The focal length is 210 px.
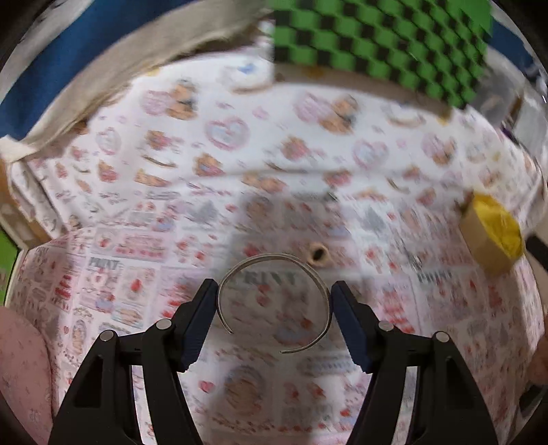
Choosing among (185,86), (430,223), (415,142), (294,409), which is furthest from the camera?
(430,223)

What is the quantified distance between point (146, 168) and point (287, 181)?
15.4 cm

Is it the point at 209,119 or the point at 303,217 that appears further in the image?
the point at 303,217

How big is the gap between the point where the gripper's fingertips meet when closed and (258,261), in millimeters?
38

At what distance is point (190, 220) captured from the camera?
0.646ft

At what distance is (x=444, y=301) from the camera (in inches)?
5.65

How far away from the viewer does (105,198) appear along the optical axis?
0.689 feet

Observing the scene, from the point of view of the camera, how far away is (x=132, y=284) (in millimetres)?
153

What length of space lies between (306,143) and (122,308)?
216mm

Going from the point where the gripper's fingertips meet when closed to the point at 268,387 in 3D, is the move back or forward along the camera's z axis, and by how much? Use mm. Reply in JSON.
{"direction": "back", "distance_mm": 21}

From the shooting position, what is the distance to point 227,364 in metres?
0.119

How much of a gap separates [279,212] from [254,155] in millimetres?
59

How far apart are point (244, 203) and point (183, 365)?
17.0 cm

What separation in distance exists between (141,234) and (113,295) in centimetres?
7.1

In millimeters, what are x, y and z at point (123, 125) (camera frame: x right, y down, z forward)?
(-140, -97, 143)

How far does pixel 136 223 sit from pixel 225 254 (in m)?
0.115

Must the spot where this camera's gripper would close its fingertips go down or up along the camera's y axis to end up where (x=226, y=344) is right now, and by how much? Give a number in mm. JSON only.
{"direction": "down", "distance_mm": 46}

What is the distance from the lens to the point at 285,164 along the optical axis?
187 mm

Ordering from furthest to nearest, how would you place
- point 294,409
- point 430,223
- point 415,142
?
point 430,223, point 415,142, point 294,409

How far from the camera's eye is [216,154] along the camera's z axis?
179mm

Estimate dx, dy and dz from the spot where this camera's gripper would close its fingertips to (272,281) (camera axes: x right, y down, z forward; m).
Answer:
(0.000, 0.005, 0.026)

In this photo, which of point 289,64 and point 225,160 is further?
point 225,160

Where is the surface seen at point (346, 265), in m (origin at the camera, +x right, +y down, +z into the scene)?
(0.062, 0.032, 0.169)

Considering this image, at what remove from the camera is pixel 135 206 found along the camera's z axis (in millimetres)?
209

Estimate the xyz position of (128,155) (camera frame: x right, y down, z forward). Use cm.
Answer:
(-14.9, -7.5, 17.0)

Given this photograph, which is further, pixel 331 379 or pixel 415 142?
pixel 415 142

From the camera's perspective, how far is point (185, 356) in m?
0.060
